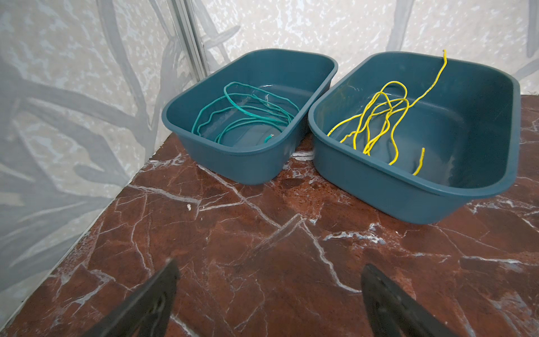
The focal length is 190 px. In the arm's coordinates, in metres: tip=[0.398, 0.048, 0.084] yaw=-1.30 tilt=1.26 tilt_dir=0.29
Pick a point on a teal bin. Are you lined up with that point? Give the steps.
Teal bin: pixel (463, 122)
Going straight down, the gripper lands at: (273, 311)
Error right in the picture ≈ 0.273 m
Error up in the picture ≈ 0.194 m
Picture right, in the arm's axes = (cos(yaw), sin(yaw)) = (cos(-1.30), sin(-1.30)) = (0.267, -0.964)
Picture up, in the arm's axes = (-sin(yaw), cos(yaw)) = (0.964, 0.267)
Move = error right × picture right + error up × picture up = 0.273 × (0.267, -0.964) + 0.194 × (0.964, 0.267) = (0.260, -0.211) m
New position = tip + move = (0.398, 0.048) + (0.260, -0.211) = (0.658, -0.163) m
Length of the move = √(0.260² + (-0.211)²) = 0.335 m
Lined up (within 0.02 m)? 0.335 ≥ 0.02, so no
